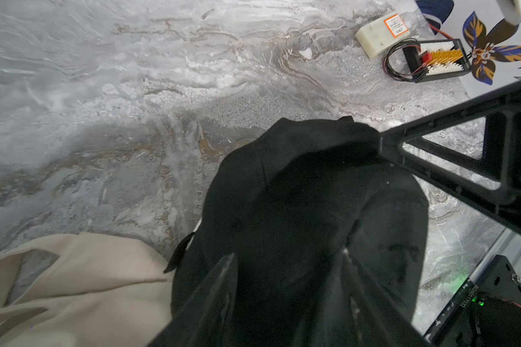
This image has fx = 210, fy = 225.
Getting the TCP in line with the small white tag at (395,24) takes 0.185 m right and 0.105 m up.
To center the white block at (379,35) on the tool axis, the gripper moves 0.148 m right and 0.089 m up.
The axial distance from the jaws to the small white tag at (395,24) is 0.356 m.
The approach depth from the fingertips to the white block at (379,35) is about 0.327 m.
